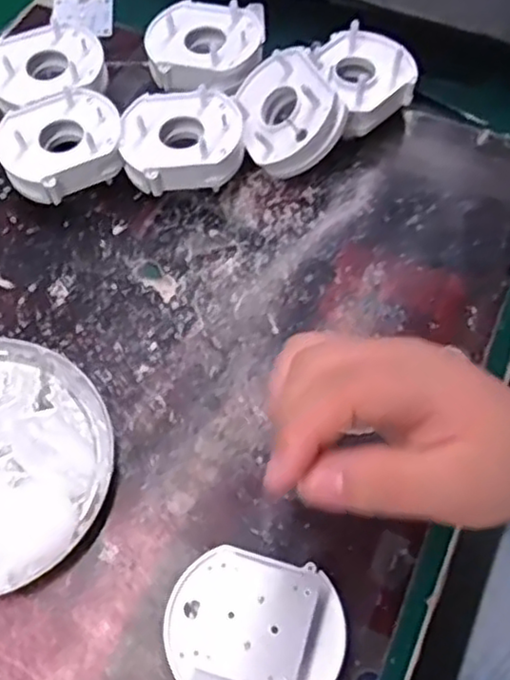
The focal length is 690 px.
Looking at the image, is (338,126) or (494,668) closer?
(338,126)

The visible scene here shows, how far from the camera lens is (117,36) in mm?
490

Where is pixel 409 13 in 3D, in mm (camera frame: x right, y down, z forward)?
(95, -201, 449)

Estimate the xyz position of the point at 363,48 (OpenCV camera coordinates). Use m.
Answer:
(0.066, -0.178, 0.445)

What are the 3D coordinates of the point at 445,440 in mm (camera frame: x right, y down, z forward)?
(61, 33, 224)

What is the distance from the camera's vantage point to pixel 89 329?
1.207ft

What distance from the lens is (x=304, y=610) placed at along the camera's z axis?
0.257m

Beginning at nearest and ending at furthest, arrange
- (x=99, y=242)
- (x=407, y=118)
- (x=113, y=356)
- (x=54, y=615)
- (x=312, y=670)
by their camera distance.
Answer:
(x=312, y=670) < (x=54, y=615) < (x=113, y=356) < (x=99, y=242) < (x=407, y=118)

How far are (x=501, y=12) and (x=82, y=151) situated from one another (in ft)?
0.887

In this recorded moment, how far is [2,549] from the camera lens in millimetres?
293

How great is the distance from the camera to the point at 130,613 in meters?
0.291

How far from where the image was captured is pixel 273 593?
258 mm

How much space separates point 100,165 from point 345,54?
176 millimetres

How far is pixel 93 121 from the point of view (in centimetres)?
40.1

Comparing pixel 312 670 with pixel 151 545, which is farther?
pixel 151 545

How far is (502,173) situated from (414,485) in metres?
0.273

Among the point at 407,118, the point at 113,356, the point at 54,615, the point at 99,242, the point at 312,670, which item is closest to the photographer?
the point at 312,670

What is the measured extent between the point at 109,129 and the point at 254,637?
285 mm

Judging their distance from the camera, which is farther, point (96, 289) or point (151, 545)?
point (96, 289)

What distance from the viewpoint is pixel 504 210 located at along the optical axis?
41.8cm

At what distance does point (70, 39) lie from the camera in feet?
1.431

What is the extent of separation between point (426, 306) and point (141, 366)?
0.158 metres

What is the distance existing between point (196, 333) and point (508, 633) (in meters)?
0.310
